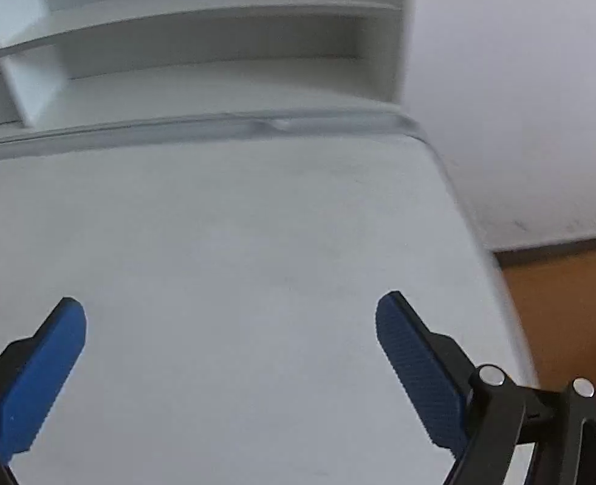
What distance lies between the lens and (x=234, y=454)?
189 mm

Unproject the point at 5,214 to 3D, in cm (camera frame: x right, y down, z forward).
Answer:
(-29.1, -2.1, 28.9)

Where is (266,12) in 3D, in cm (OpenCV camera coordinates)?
(-2.5, -23.9, 33.7)

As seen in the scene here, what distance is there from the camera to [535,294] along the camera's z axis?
3.365ft

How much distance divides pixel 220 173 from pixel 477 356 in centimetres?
26.9

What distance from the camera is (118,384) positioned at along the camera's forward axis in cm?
20.7

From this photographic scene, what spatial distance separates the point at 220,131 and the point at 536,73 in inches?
25.11

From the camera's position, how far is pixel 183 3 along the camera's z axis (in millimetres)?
341

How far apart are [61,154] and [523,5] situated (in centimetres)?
76.5

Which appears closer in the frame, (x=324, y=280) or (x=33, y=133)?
(x=324, y=280)

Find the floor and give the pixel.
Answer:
(595, 287)

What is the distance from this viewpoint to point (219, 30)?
0.468m

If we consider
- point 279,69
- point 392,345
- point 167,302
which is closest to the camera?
point 392,345

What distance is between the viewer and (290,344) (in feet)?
0.776

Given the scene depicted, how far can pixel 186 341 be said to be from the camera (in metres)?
0.232

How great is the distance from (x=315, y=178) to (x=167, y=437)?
0.246 metres

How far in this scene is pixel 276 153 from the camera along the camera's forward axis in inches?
14.21

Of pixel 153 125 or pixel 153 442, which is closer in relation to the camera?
pixel 153 442
